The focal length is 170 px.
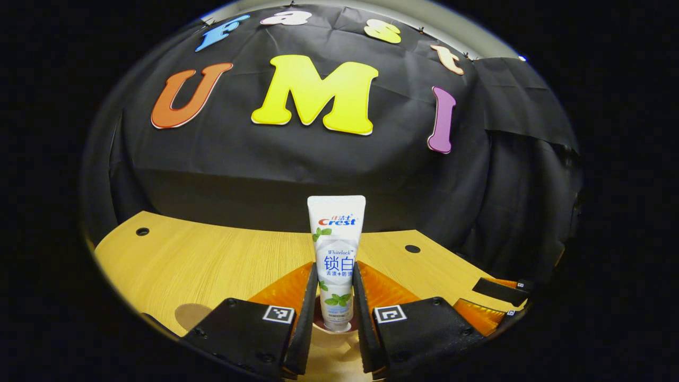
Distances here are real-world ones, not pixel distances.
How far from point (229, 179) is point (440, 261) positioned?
0.654 meters

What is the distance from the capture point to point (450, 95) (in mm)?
466

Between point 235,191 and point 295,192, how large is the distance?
169 mm

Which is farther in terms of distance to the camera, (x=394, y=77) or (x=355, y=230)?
(x=394, y=77)

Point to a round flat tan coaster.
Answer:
(192, 314)

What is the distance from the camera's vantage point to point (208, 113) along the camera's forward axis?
31.3cm

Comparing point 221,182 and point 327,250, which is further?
point 221,182

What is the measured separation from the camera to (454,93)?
47.7 centimetres

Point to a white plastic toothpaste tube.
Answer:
(336,254)

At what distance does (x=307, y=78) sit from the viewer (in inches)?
14.74

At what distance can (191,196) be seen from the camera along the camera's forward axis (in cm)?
35.7

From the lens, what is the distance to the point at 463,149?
1.780 feet

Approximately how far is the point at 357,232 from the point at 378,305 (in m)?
0.061

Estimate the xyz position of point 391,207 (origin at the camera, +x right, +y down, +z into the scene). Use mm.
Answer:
(182, 45, 540)

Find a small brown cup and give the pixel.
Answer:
(320, 313)

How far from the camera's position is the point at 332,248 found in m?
0.121

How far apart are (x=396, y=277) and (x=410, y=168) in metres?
0.379

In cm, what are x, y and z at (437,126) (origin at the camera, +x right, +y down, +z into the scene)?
(36.3, -28.5, 48.7)

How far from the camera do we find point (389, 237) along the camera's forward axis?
1.756ft

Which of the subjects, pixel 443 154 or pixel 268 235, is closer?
pixel 268 235
